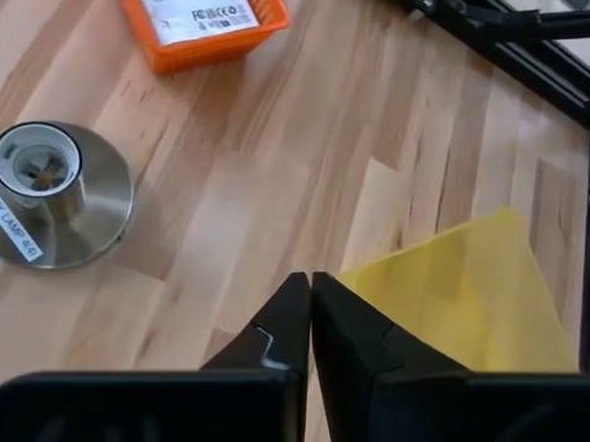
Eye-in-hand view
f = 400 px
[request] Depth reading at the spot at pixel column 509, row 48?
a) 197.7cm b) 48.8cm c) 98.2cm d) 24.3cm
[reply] b) 48.8cm
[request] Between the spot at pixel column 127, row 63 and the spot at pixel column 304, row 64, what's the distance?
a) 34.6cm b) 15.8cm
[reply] b) 15.8cm
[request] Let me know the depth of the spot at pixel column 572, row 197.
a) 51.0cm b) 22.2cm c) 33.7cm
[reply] a) 51.0cm
